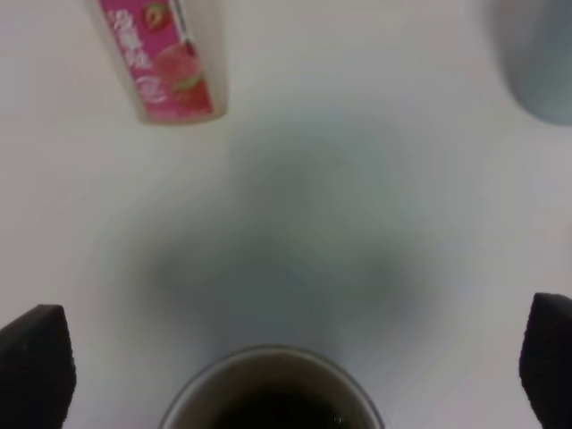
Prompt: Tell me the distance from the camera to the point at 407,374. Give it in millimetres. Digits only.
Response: 267

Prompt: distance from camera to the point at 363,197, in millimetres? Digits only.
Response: 319

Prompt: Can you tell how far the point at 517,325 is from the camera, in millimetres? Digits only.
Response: 280

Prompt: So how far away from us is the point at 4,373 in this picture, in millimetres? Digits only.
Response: 90

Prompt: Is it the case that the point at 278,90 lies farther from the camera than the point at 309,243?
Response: Yes

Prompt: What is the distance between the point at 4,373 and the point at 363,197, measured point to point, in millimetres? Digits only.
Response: 248

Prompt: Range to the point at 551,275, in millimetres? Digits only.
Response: 293

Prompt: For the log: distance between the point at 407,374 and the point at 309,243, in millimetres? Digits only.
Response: 85

